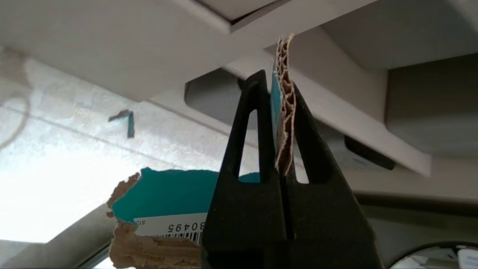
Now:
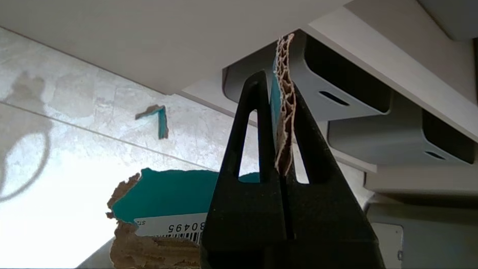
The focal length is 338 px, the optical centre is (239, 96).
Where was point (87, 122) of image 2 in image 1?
[68, 122]
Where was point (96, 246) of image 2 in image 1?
[71, 222]
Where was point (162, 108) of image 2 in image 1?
[131, 113]
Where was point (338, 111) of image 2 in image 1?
hidden
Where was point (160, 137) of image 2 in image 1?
[129, 136]
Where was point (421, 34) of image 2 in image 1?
[331, 68]
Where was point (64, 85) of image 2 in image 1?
[50, 92]
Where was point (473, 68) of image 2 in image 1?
[380, 95]
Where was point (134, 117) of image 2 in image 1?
[108, 119]
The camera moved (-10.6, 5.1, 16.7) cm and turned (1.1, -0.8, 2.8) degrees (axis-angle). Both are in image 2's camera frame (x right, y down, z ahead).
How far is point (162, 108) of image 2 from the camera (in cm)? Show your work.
Same point in image 1: (131, 113)
Lens distortion: small
Without the rotation = (131, 113) rotated by (-1.1, 0.8, -2.8) degrees = (137, 125)
Parallax in x = 137 − 162 = -25 px
Pixels from centre = 137 − 239 = -102 px
Depth = (focal length × move right − pixels from centre × move ahead) ÷ parallax = (338 × (-10.6) − (-102) × 16.7) ÷ (-25) = (-3582.8 − (-1703.4)) ÷ (-25) = -1879.4 ÷ (-25) = 75.2 cm
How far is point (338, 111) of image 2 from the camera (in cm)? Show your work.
Same point in image 1: hidden, so can't triangulate
Depth ≈ 73.8 cm
